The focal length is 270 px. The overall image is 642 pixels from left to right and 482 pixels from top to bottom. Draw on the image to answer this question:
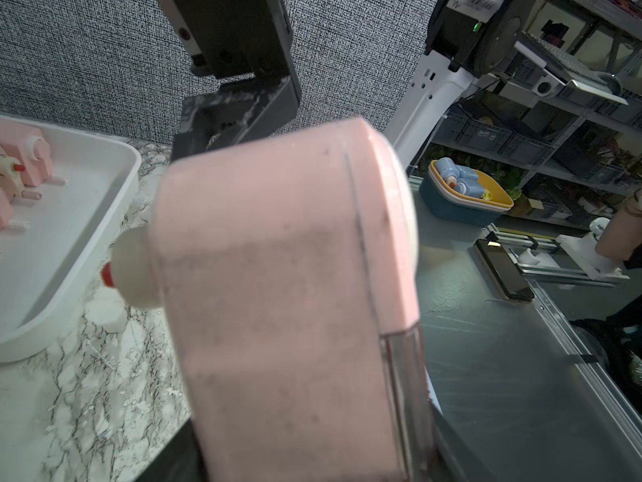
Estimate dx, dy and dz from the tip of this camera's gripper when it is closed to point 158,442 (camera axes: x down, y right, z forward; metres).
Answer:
(0.150, -0.172, 0.185)

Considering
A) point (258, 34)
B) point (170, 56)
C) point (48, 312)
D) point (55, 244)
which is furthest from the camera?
point (170, 56)

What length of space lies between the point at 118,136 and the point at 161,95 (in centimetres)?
15.2

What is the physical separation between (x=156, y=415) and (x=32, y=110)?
0.68 metres

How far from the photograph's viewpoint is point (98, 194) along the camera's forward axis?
44.2cm

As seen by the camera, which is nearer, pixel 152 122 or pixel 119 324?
pixel 119 324

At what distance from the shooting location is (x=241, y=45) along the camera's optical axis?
137mm

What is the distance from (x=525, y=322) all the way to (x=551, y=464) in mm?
264

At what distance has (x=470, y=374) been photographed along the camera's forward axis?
18.33 inches

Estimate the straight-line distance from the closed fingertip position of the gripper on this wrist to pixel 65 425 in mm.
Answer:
330

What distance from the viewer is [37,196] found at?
394mm

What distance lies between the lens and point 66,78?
1.750ft

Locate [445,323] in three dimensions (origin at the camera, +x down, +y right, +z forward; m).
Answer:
(0.147, 0.238, 0.521)

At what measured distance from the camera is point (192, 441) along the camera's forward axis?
0.213 ft

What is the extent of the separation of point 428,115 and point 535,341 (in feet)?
1.69

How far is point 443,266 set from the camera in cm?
63.5

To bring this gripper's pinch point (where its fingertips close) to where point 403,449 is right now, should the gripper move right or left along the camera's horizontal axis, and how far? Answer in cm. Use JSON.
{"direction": "right", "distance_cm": 2.0}

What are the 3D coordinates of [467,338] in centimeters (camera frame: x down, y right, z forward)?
(17.3, 27.6, 51.6)

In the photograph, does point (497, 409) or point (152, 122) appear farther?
point (152, 122)

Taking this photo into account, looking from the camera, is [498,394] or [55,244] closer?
[55,244]

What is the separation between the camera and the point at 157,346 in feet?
1.10

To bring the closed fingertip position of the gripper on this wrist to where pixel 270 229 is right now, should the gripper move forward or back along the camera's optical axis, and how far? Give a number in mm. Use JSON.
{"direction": "back", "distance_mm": 41}

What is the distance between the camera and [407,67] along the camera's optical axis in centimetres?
60.2

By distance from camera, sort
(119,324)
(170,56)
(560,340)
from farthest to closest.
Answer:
1. (560,340)
2. (170,56)
3. (119,324)

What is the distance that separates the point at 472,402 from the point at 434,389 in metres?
0.07

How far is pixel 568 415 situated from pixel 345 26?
78.3 centimetres

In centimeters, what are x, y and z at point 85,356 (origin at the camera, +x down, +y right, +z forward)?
(12.6, -27.6, 30.2)
